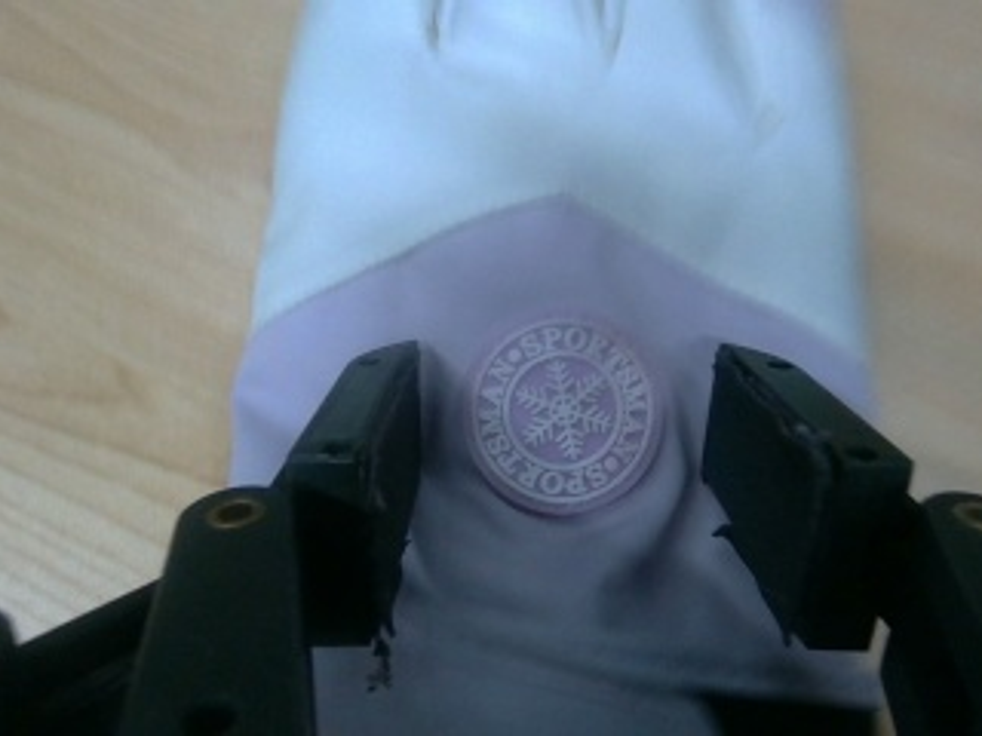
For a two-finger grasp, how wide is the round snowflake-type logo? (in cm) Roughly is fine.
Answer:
3 centimeters
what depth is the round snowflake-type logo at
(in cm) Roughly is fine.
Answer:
11 centimeters
